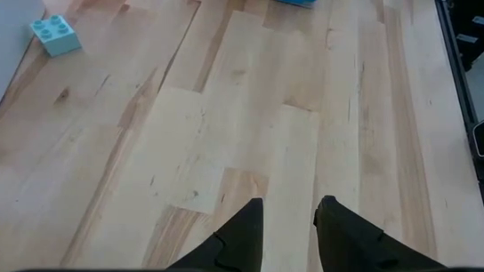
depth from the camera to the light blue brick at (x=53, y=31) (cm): 29.4
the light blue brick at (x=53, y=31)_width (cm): 3.2
